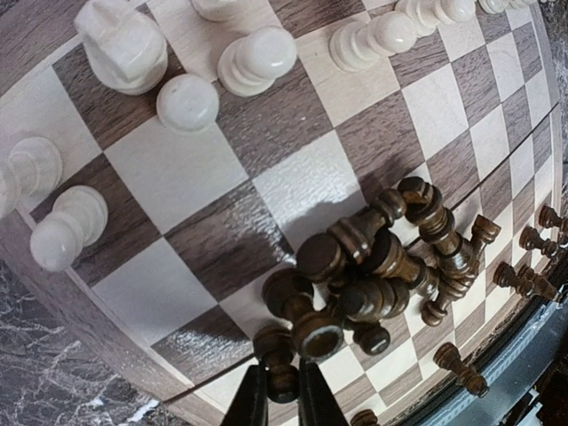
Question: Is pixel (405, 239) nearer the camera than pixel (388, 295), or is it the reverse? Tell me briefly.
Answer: It's pixel (388, 295).

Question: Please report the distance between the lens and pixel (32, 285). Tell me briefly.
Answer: About 75 millimetres from the camera.

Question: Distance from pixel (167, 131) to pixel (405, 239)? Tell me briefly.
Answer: About 95 millimetres, straight-line.

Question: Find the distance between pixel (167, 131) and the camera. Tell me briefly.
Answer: Close to 77 millimetres.

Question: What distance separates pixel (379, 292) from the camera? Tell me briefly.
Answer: Depth: 84 millimetres.

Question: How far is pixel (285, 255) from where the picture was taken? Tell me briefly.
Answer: Maybe 100 millimetres.

